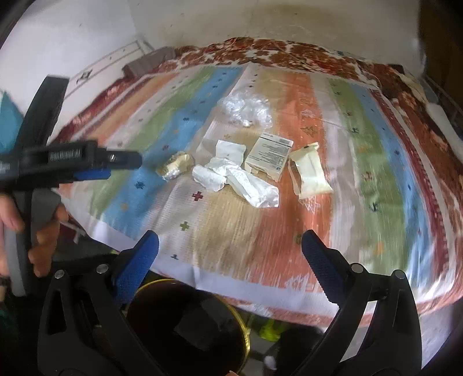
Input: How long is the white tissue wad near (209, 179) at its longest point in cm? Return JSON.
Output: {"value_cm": 6.3}
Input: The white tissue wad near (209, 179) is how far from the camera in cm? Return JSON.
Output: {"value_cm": 30.4}
